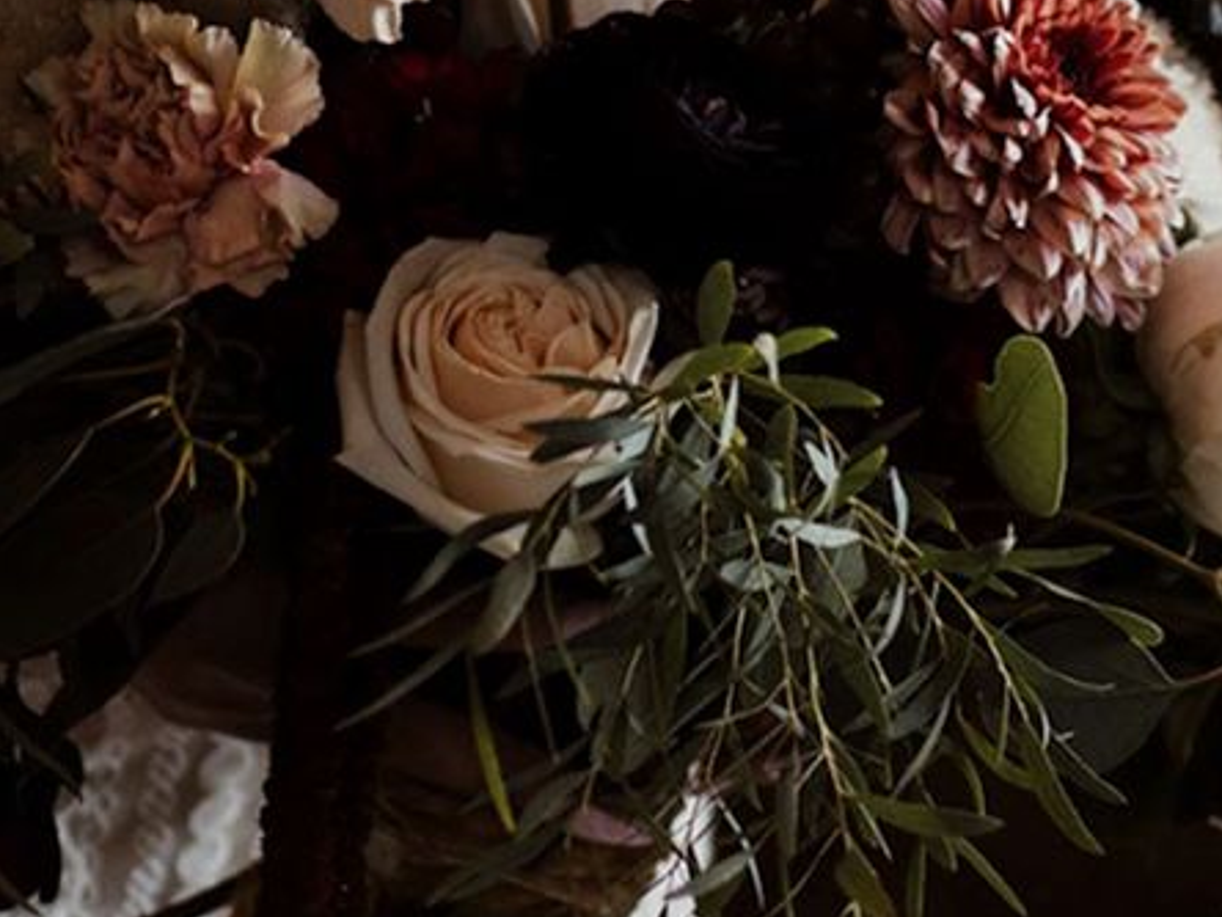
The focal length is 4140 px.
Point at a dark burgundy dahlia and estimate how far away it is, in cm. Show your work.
Pixel: (711, 133)
Edge pixels: (518, 205), (882, 67)
Apparent size = sqrt((882 - 518)**2 + (205 - 67)**2) = 389 px
Real size ~ 6.9 cm
Distance from the camera = focal length * real size / apparent size = 4140 * 6.9 / 389 = 73.4 cm
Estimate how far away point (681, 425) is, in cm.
71.8
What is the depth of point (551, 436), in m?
0.693
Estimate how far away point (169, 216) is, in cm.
71.9
